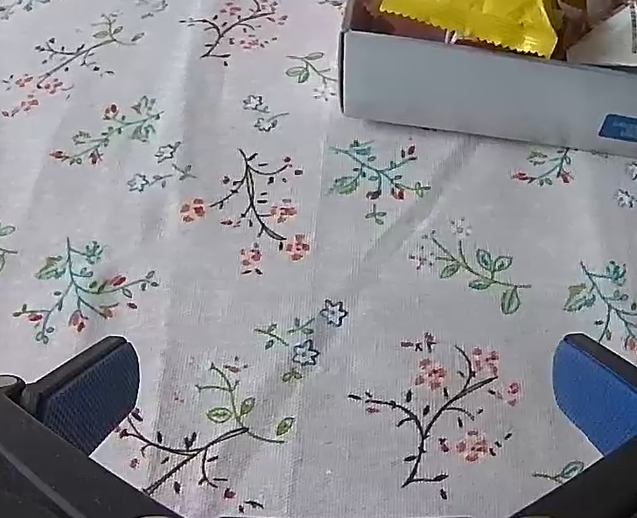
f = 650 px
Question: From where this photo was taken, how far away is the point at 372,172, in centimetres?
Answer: Roughly 26.3 cm.

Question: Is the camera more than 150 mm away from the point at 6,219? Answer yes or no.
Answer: Yes.

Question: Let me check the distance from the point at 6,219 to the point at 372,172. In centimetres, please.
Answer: Roughly 15.6 cm.

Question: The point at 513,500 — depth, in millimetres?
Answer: Roughly 191 mm.

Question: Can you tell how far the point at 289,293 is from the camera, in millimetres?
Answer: Roughly 235 mm.

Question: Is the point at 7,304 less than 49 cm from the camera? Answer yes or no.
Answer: Yes.

